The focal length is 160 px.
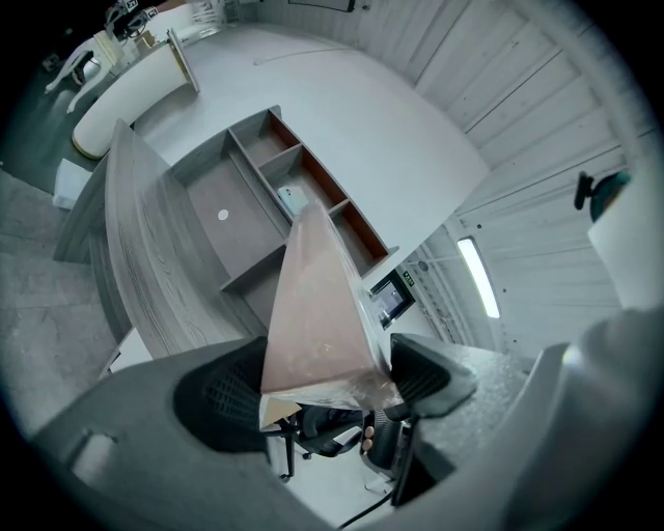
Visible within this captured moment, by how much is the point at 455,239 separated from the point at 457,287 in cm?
127.0

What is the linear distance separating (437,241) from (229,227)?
105.90 inches

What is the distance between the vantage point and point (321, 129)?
69.5 cm

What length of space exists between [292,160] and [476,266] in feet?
6.446

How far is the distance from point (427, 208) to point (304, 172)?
2.189 ft

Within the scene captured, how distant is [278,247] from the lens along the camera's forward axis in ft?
1.597

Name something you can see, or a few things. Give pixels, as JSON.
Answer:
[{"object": "folder", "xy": [317, 310]}]

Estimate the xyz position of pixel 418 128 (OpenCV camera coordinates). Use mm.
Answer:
(613, -953, 824)

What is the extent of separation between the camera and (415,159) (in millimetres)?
777

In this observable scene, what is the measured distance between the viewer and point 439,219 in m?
0.763

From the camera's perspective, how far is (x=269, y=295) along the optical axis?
23.67 inches

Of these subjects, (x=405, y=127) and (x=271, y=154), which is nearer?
(x=271, y=154)

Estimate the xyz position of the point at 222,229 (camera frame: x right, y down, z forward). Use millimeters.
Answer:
(-471, -139, 588)

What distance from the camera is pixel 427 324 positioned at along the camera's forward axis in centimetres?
358.6

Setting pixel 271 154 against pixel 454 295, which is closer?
pixel 271 154

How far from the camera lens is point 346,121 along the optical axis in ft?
2.378

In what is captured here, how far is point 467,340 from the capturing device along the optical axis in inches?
102.94

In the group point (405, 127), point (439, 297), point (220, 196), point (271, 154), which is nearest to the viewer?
point (220, 196)
